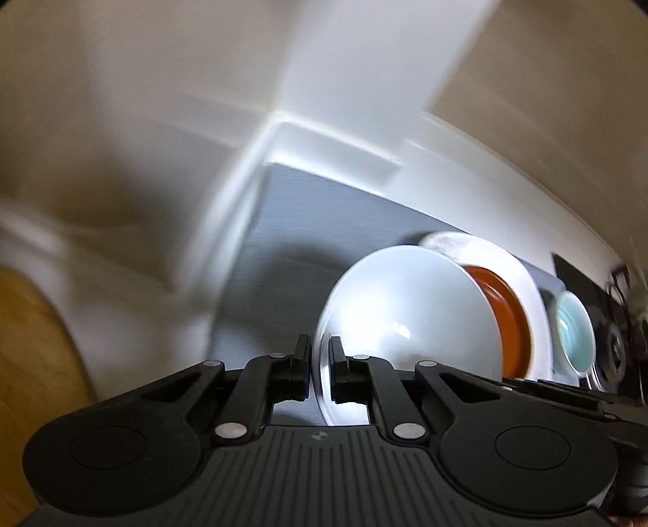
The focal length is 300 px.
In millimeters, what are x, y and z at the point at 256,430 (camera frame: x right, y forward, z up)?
(-14, 62, -35)

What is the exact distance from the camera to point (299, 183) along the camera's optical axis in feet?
0.986

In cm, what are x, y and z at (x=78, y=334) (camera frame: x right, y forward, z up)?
(-19.7, 18.9, -4.9)

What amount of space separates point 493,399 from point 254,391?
0.069 meters

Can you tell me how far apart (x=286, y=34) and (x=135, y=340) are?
0.281 metres

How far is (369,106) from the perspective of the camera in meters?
0.266

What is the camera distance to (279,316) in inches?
9.58

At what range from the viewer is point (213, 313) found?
9.00 inches

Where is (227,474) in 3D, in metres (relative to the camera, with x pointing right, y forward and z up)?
(-0.017, 0.046, -0.037)

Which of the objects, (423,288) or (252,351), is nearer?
(423,288)

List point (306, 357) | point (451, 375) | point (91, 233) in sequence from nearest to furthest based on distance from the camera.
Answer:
point (451, 375) < point (306, 357) < point (91, 233)

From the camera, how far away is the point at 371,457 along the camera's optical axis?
0.052 metres

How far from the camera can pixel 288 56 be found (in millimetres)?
231

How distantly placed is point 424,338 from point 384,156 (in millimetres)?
208

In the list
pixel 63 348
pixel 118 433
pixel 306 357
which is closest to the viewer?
pixel 118 433

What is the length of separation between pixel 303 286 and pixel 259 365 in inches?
6.38

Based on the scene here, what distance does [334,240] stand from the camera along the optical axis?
28.8cm

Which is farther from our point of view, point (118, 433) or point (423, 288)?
point (423, 288)

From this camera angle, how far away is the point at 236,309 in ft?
0.772

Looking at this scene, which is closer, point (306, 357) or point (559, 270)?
point (306, 357)

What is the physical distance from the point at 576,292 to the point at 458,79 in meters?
0.413

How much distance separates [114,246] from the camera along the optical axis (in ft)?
0.686

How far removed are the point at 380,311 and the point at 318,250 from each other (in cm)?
11.2
